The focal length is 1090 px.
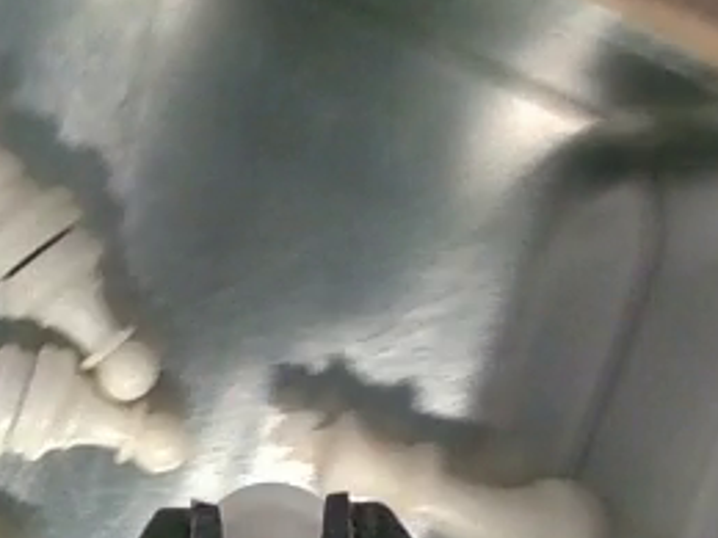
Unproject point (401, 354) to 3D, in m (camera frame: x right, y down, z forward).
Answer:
(0.006, 0.013, 0.170)

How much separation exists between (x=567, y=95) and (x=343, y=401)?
0.059 m

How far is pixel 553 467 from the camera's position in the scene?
0.175m

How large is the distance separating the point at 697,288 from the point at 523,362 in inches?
1.20

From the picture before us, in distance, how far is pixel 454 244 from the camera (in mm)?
171

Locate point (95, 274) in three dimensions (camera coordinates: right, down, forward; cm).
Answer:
(-3.7, 0.1, 15.1)

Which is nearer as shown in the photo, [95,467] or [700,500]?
[700,500]

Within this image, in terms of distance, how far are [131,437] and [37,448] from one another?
0.013 meters

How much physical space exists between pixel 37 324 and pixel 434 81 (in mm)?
71

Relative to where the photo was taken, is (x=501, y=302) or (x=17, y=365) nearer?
(x=17, y=365)

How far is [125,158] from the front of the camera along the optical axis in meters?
0.162

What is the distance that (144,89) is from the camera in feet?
0.531

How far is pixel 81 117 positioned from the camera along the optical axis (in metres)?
0.160

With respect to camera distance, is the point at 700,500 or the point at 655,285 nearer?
the point at 700,500

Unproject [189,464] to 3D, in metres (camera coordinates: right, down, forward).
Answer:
(-0.026, 0.029, 0.164)

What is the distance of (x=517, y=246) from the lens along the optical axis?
0.173m

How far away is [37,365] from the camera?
149 millimetres

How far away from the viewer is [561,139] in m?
0.174

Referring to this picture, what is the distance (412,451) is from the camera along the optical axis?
0.160 m

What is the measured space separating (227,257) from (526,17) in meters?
0.060

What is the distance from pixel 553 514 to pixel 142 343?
64mm
